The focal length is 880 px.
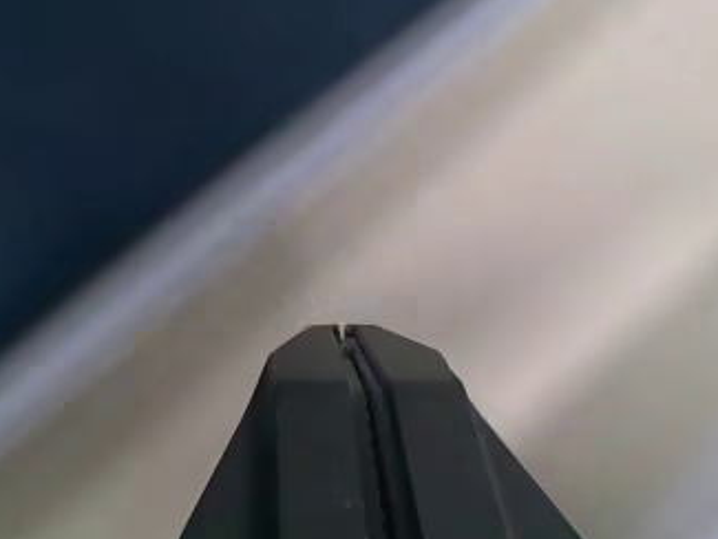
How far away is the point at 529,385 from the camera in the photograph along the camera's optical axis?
0.130 m

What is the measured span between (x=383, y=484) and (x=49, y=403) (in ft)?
0.174

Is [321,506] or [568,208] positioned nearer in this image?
[321,506]

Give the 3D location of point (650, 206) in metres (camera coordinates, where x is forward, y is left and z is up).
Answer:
(0.144, -0.046, 0.010)

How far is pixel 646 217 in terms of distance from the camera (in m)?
0.144

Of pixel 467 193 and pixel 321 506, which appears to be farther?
pixel 467 193

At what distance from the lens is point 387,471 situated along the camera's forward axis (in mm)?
69

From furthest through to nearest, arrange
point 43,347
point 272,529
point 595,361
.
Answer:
point 595,361 > point 43,347 > point 272,529

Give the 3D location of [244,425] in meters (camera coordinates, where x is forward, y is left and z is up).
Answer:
(0.076, 0.010, -0.014)

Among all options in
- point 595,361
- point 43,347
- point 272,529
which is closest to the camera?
point 272,529

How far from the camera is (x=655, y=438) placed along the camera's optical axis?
0.132 meters

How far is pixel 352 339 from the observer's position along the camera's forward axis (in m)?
0.093

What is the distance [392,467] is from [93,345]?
2.06 inches

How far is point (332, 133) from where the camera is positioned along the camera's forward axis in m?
0.127

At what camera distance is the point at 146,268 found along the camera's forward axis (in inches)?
4.39

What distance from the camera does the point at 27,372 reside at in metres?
0.103

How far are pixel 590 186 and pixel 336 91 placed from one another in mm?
44

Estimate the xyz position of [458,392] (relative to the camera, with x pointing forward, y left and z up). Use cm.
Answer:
(7.8, -0.9, -1.1)

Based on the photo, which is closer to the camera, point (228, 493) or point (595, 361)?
point (228, 493)

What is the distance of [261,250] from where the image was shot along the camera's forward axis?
0.120m

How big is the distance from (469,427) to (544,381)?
6.1 cm

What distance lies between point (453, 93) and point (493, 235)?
0.023 metres

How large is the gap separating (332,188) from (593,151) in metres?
0.045
